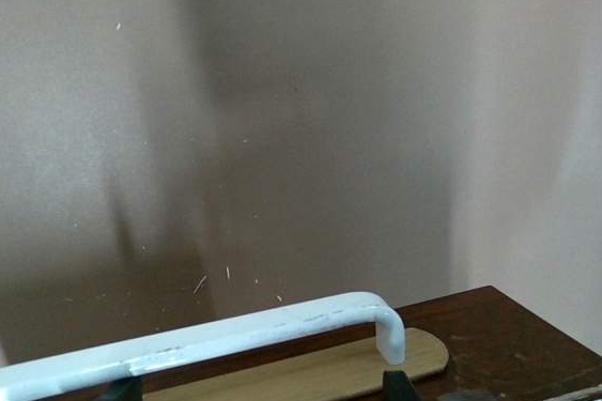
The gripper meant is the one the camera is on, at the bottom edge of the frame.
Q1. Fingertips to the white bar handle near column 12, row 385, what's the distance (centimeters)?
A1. 8.6 centimeters.

